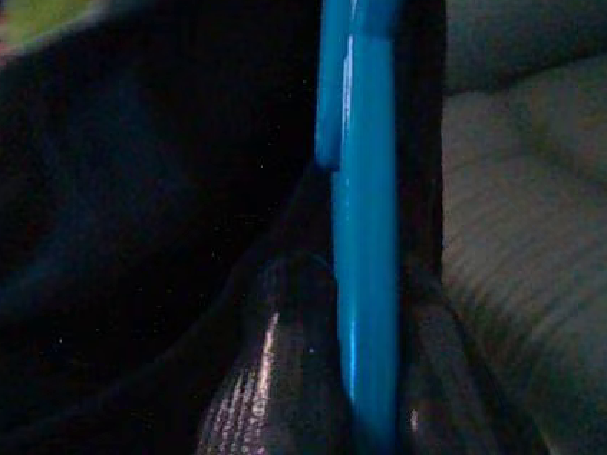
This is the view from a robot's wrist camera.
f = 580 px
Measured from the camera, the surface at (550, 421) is 47 cm away.
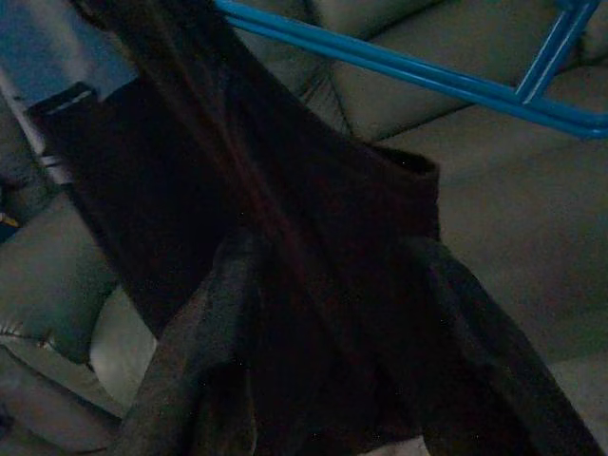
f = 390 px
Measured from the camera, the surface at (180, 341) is 6 cm away.
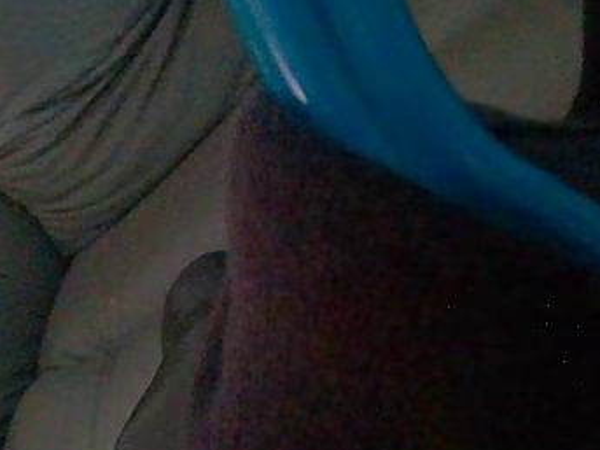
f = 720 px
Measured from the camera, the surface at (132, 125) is 89 cm away.
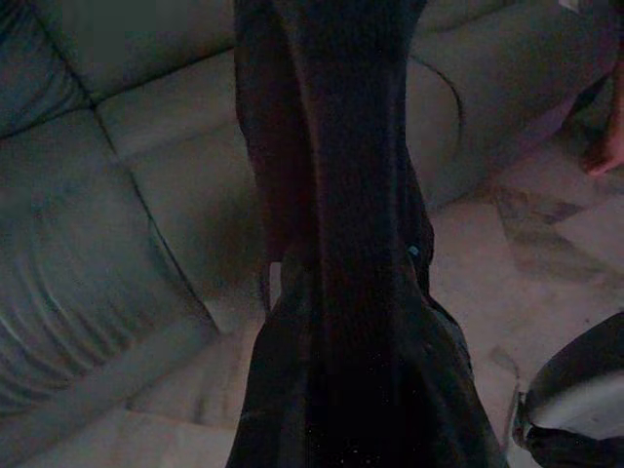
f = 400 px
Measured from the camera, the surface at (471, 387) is 7 cm away.
